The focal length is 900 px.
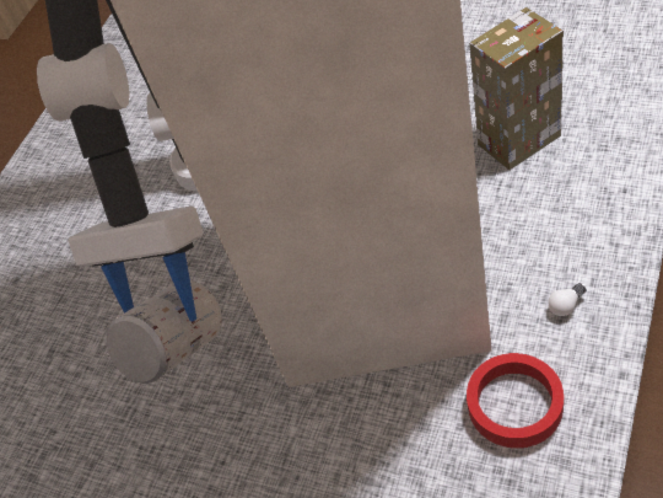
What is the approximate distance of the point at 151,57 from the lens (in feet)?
2.114

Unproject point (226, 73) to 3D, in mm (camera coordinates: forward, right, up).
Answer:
(662, -77, 129)

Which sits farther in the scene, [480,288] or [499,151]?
[499,151]

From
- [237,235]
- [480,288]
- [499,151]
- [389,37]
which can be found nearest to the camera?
[389,37]

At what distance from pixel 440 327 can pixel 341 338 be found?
104 millimetres

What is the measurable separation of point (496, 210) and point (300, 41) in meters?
0.532

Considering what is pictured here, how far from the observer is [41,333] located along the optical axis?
1.133 metres

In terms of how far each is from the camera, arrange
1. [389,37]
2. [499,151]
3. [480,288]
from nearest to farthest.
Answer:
[389,37], [480,288], [499,151]

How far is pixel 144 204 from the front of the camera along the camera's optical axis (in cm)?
90.6

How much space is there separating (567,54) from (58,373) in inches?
31.43

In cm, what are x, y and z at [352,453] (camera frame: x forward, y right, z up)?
(95.6, 2.3, -21.6)

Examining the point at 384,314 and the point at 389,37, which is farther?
the point at 384,314

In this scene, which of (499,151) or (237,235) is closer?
(237,235)

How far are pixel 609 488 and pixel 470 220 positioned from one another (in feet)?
0.994

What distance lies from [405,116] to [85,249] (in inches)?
15.12

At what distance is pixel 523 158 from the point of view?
115.2 centimetres

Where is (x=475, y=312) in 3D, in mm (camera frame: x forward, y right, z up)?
(939, 149, -66)

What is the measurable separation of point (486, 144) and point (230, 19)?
23.73 inches

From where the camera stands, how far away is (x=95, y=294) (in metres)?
1.156

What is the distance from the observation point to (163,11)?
61.6 centimetres

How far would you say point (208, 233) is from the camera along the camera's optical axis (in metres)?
1.184

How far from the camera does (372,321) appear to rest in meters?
0.933

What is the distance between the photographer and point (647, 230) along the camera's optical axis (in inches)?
41.68
